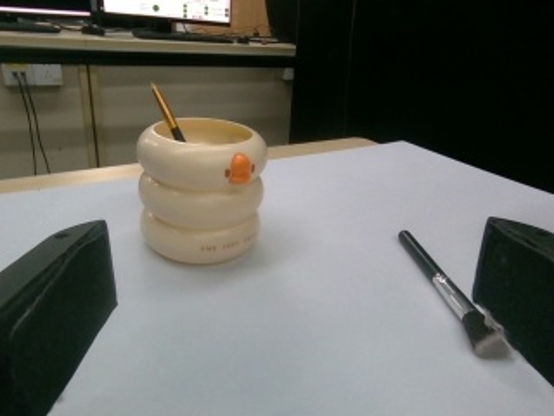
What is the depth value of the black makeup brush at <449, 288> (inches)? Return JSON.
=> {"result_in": 11.3}
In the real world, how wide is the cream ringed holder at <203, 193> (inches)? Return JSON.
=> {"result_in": 3.8}
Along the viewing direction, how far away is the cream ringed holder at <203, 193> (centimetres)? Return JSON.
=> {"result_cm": 27.2}
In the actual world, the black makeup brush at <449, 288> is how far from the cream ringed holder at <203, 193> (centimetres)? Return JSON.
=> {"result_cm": 20.2}
